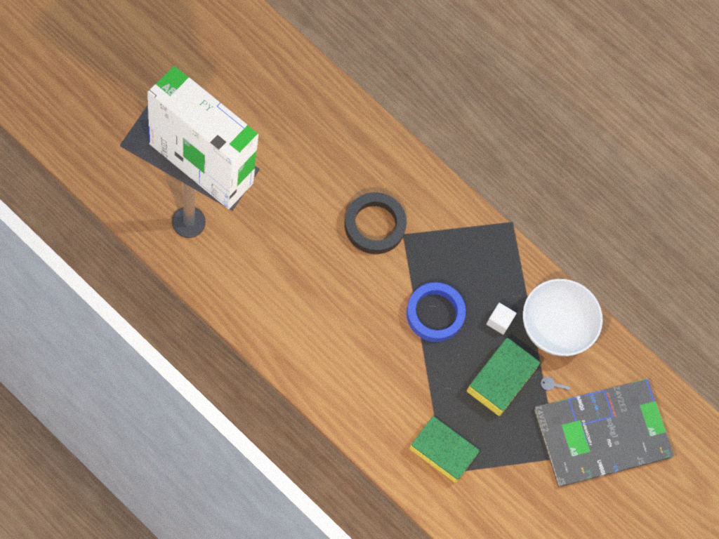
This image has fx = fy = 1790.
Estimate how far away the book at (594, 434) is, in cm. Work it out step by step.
Actual size ≈ 21.6 cm
Endpoints: (545, 447), (660, 417)
Apparent size = √((660 - 545)² + (447 - 417)²) = 119 px
Distance = focal length × actual size / apparent size = 1790 × 21.6 / 119 = 324.9 cm
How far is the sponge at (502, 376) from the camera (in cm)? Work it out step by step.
Actual size ≈ 12.0 cm
Endpoints: (482, 403), (523, 350)
Apparent size = √((523 - 482)² + (403 - 350)²) = 67 px
Distance = focal length × actual size / apparent size = 1790 × 12.0 / 67 = 320.6 cm
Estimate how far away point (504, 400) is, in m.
3.128
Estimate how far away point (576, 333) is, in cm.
321.8
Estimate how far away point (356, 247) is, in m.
3.238
